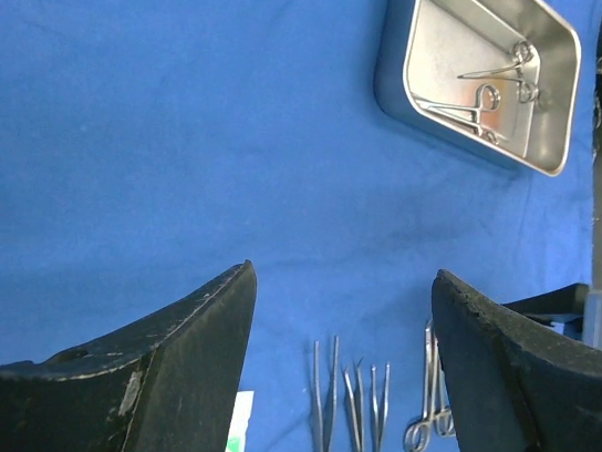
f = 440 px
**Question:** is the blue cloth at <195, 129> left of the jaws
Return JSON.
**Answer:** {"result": true}

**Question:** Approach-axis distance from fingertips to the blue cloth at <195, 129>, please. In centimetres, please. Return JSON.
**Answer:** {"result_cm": 13.6}

